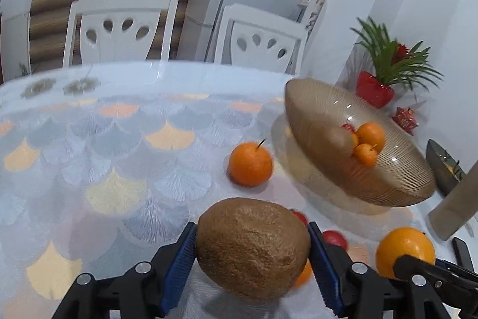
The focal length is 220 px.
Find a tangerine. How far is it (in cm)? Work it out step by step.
Pixel: (251, 166)
Endpoints: (248, 142), (252, 186)
Size in the image = sqrt((252 - 248)^2 + (186 - 142)^2) = 44 px
Physical size ≈ 4.2 cm
Depth = focal length * physical size / size in the image = 220 * 4.2 / 44 = 21.0 cm
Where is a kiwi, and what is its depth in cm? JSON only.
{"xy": [253, 245], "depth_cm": 8.8}
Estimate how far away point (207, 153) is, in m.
0.232
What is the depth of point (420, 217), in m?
0.302
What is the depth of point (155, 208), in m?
0.166
